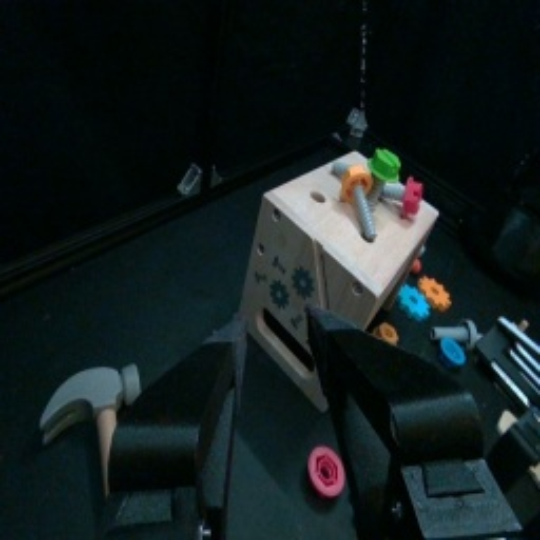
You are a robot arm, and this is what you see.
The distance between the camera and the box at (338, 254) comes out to 26.0 cm.
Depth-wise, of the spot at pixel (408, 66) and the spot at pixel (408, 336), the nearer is the spot at pixel (408, 336).
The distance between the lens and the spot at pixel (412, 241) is 30.3 cm.
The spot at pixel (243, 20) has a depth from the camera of 40.4 cm.
